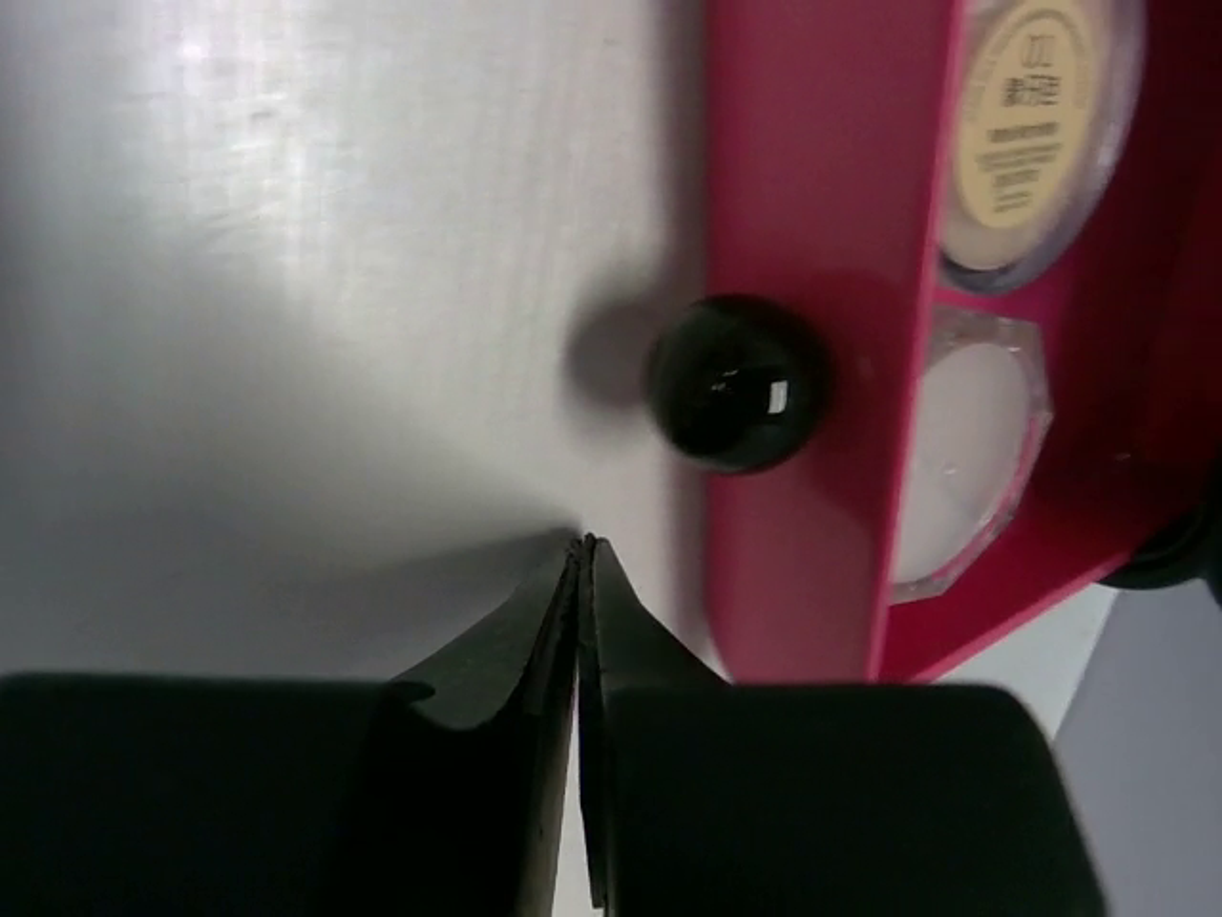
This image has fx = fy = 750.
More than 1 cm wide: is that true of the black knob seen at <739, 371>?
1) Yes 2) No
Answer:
1) Yes
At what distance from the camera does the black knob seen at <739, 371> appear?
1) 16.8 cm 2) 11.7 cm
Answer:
2) 11.7 cm
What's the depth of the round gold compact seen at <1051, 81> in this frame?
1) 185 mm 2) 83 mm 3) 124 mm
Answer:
3) 124 mm
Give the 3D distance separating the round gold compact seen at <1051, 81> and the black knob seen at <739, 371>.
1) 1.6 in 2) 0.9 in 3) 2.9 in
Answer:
3) 2.9 in
